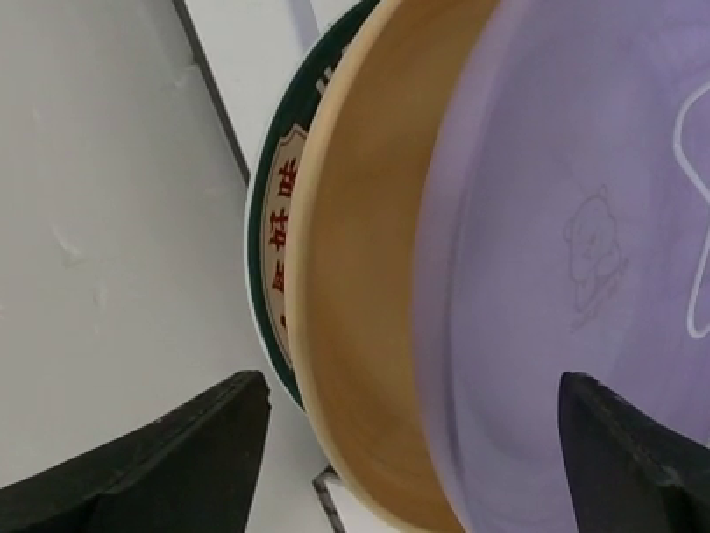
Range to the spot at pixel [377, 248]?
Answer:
roughly 0.181m
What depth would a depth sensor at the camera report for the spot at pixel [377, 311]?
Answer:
roughly 0.186m
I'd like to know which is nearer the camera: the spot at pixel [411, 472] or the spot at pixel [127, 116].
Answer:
the spot at pixel [411, 472]
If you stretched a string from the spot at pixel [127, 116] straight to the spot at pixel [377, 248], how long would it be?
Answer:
roughly 0.383m
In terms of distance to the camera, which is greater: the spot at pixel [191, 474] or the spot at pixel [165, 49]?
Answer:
the spot at pixel [165, 49]
